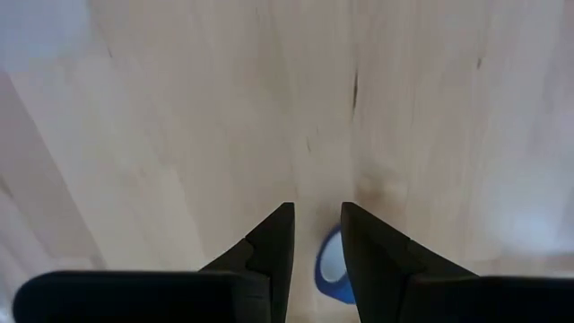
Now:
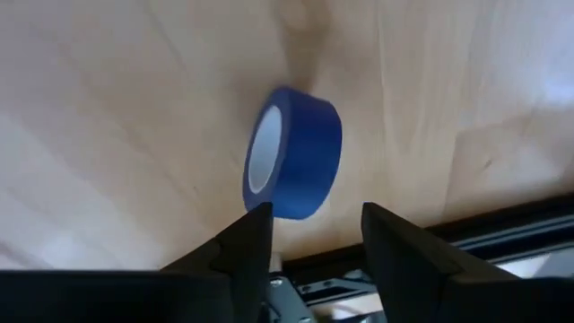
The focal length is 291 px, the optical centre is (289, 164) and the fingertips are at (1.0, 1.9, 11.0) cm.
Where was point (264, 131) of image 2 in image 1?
[330, 254]
